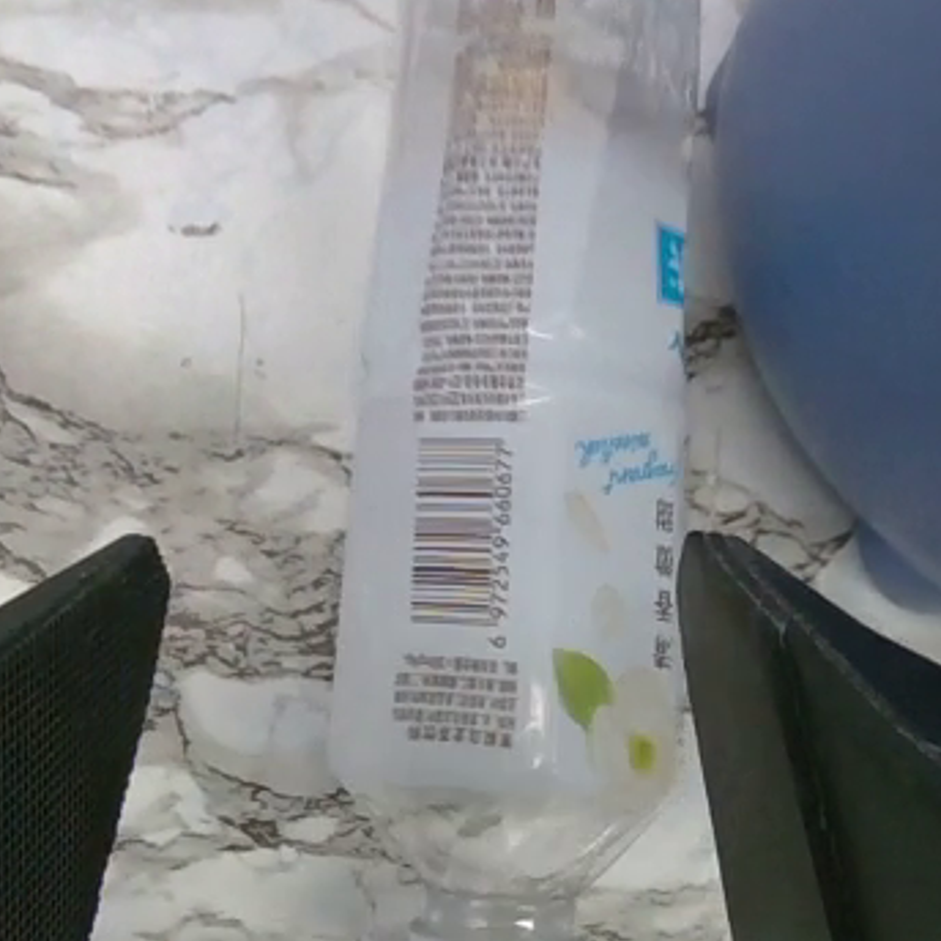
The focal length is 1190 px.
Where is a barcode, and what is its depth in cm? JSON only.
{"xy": [477, 466], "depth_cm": 17.0}
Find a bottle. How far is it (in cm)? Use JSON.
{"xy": [510, 709], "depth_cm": 16.1}
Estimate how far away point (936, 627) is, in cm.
27.5
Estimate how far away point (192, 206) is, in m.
0.26
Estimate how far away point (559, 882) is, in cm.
17.1
